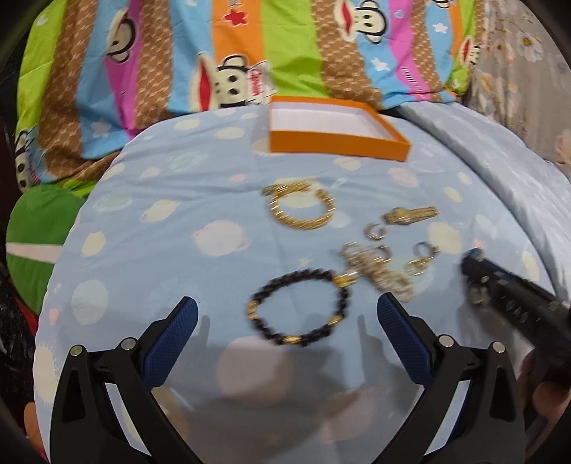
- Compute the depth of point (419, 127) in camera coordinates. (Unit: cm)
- 43.0 centimetres
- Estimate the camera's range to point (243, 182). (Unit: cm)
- 23.2 centimetres
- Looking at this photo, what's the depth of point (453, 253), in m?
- 0.174 metres
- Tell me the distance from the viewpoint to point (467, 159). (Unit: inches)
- 12.4 inches
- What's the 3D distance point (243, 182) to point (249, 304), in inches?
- 5.5 inches
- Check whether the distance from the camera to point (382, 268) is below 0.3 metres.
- yes
